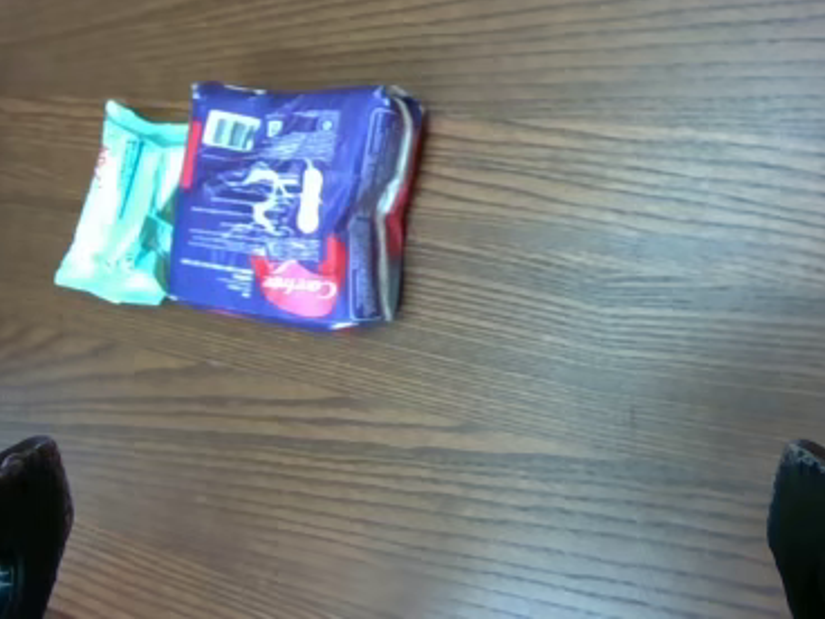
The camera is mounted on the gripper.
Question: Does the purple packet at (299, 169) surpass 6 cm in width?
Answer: Yes

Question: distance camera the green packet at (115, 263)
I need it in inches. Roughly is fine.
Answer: Approx. 18 in

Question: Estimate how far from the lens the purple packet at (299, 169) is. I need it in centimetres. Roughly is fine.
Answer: Approx. 37 cm

